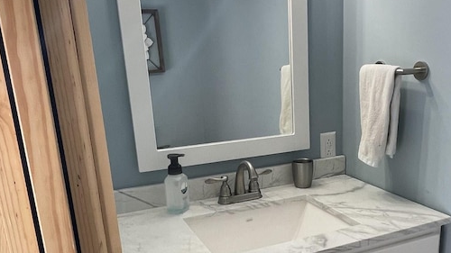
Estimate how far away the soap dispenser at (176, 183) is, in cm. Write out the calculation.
Endpoints: (172, 152), (179, 214)
Physical size ≈ 19.5 cm
Size in the image = √((179 − 172)² + (214 − 152)²) = 62 px
Focal length ≈ 460 px
Distance = focal length × physical size ÷ size in the image = 460 × 19.5 ÷ 62 = 144.7 cm
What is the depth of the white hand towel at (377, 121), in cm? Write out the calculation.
Endpoints: (381, 64), (375, 167)
Physical size ≈ 32.4 cm
Size in the image = √((381 − 375)² + (167 − 64)²) = 103 px
Distance = focal length × physical size ÷ size in the image = 460 × 32.4 ÷ 103 = 144.7 cm
